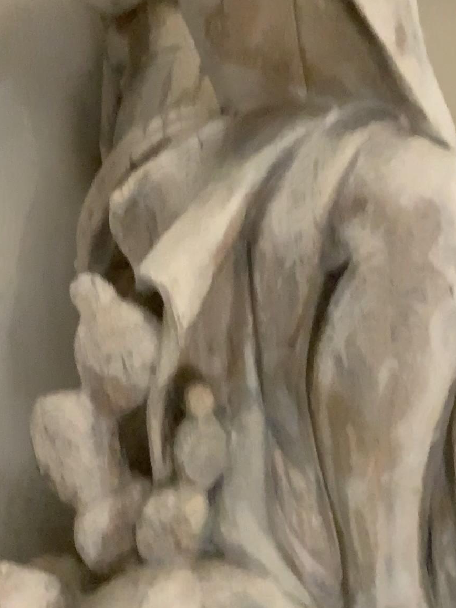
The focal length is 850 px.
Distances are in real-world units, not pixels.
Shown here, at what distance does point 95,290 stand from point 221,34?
553 millimetres

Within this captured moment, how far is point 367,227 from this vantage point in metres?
1.40

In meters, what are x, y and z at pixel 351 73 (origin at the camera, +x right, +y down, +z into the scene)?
(0.22, -0.42, 1.54)

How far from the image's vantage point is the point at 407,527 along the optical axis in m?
1.54

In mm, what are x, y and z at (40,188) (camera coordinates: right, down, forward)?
(-548, -338, 2443)

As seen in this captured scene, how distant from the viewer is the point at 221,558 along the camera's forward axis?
1470 millimetres

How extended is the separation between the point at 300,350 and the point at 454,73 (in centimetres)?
253

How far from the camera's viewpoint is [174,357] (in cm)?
144

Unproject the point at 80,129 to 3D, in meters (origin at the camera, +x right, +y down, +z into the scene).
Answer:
(-0.47, -0.56, 2.68)

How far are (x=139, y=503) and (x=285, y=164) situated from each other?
65cm

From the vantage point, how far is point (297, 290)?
1453 millimetres

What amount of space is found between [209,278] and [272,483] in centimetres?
43

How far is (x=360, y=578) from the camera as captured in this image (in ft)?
5.14

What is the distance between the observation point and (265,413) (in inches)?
61.5

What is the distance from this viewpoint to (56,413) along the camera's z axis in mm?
1545

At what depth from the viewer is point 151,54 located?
222 centimetres
